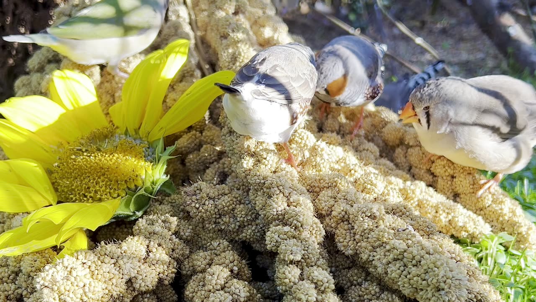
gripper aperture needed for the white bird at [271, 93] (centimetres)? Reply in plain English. Probably around 4.1 cm.
